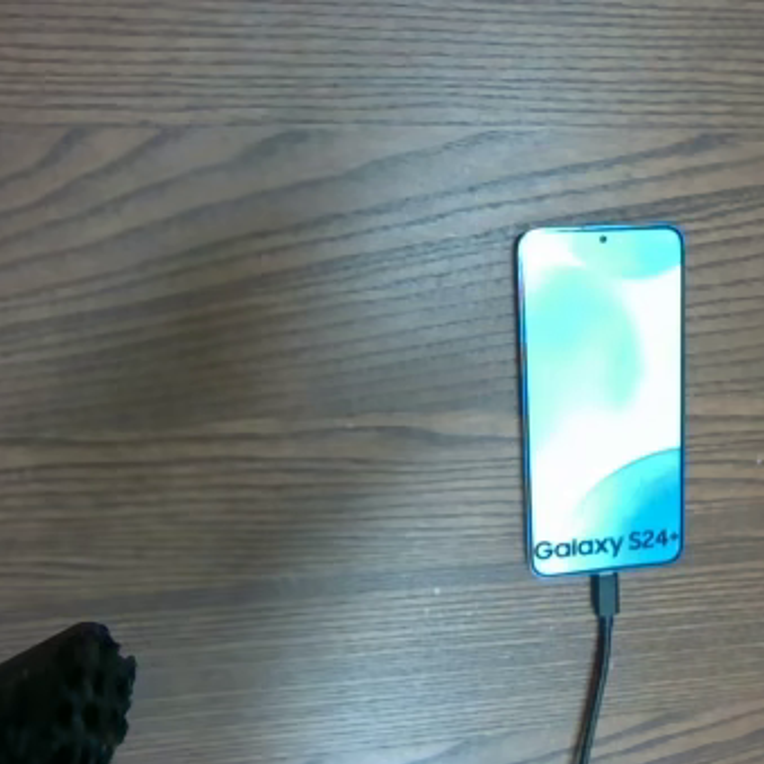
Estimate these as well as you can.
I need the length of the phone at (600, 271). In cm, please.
15.7
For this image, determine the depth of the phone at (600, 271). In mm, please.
319
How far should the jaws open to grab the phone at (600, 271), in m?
0.075
